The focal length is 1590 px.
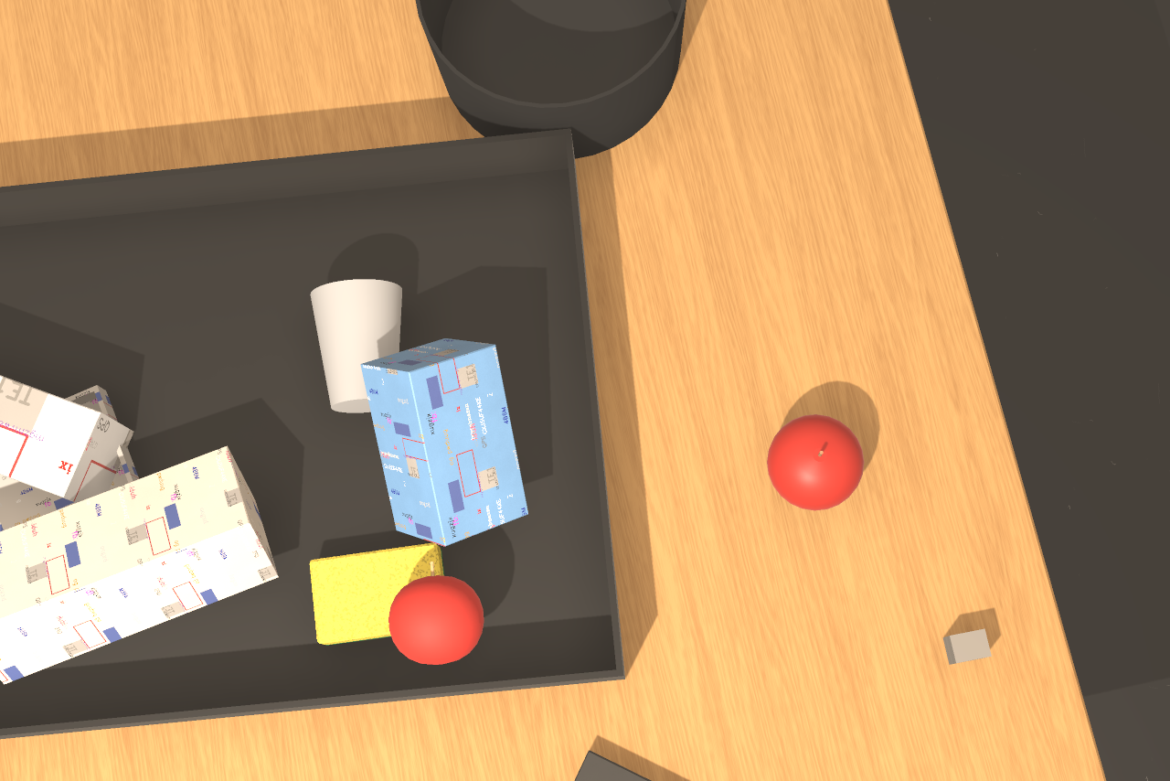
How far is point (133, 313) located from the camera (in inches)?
48.54

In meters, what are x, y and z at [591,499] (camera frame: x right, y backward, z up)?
(0.005, -1.188, -0.082)

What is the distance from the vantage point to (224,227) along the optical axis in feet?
4.084

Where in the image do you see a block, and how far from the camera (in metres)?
(967, 647), 1.131 metres

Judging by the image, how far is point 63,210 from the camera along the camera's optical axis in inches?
48.45

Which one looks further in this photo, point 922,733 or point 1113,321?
point 1113,321

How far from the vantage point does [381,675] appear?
1167mm

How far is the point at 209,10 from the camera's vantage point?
4.223ft

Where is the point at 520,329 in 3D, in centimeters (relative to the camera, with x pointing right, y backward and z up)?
(-4.9, -121.8, 4.7)

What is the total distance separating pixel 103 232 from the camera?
4.094 ft

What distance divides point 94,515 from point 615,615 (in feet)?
1.222

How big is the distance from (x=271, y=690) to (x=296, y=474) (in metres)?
0.161

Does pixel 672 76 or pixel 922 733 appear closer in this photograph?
pixel 922 733

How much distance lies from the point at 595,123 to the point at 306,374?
29.1 centimetres

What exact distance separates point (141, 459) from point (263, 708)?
23.3 cm

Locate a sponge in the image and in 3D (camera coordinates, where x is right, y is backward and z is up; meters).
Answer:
(365, 590), at (-0.159, -1.152, -0.145)

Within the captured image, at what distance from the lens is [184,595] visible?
1.122 metres

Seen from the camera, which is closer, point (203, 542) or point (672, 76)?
point (203, 542)

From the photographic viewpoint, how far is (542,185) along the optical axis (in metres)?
1.242
